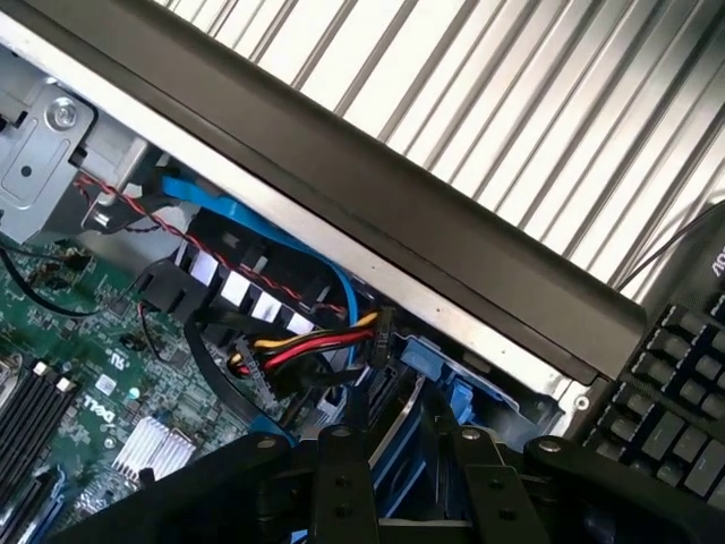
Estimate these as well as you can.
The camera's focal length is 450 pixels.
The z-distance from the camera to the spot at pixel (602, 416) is 0.305 m.
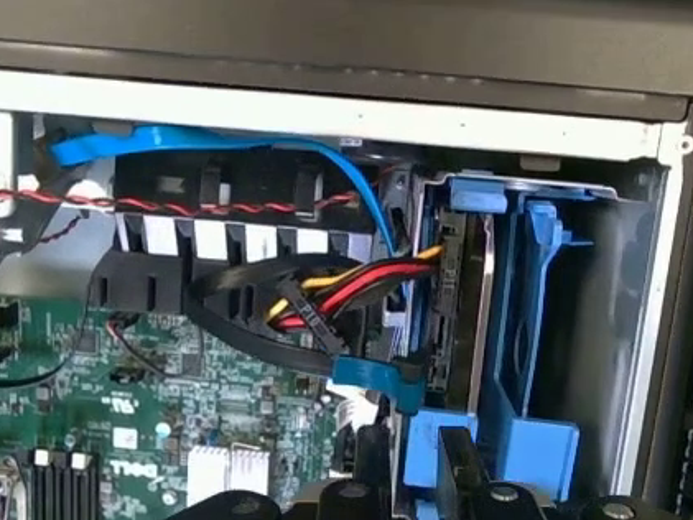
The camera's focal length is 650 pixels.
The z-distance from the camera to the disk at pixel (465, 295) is 0.204 m.
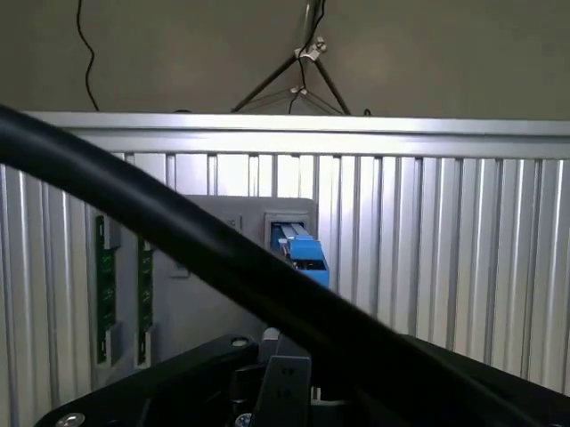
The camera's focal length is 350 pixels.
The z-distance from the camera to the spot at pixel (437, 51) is 1.181 m.
